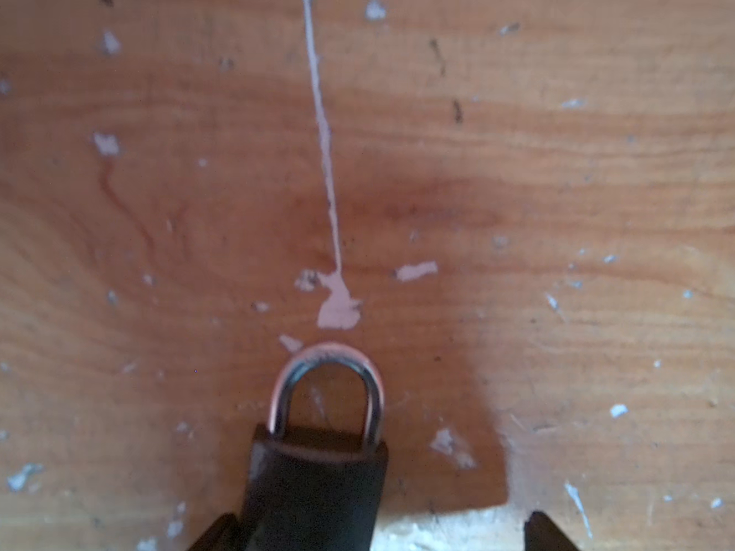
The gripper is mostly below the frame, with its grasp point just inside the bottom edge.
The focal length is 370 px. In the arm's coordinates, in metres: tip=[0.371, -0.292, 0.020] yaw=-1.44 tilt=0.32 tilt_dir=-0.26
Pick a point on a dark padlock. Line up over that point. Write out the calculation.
Dark padlock: at (318, 472)
Where the gripper would land: (377, 532)
Gap right in the image: about -0.015 m
Gap up in the image: about 0.019 m
Image right, in the arm's axes = (cos(yaw), sin(yaw)) = (cos(-1.44), sin(-1.44)) = (0.130, -0.991)
Image up, in the arm's axes = (-sin(yaw), cos(yaw)) = (0.991, 0.130)
Move = gap right * image right + gap up * image up = -0.015 * (0.130, -0.991) + 0.019 * (0.991, 0.130) = (0.017, 0.017) m
Target = tip + move = (0.371, -0.292) + (0.017, 0.017) = (0.388, -0.275) m
Length of the move = sqrt(0.017^2 + 0.017^2) = 0.024 m
Lined up to begin with (within 0.02 m)? 0.024 >= 0.02, so no
